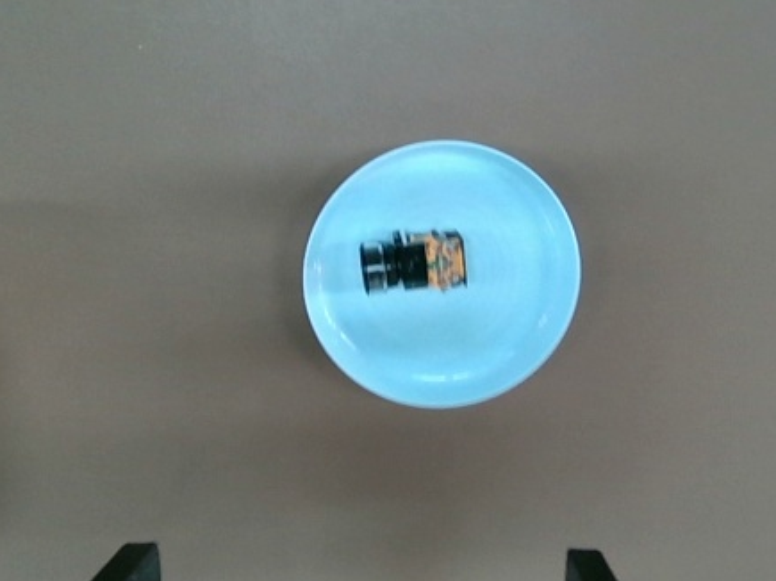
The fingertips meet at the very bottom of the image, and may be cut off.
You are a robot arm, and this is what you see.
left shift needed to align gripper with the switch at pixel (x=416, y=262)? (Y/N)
N
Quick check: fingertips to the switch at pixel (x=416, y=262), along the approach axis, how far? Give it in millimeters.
287 mm ahead.
